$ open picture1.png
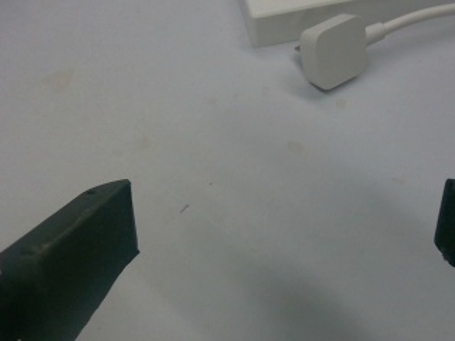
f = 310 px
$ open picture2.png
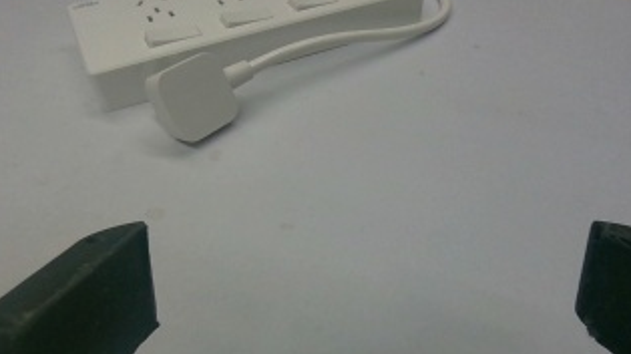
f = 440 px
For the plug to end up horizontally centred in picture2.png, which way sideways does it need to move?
right

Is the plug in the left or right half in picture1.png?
right

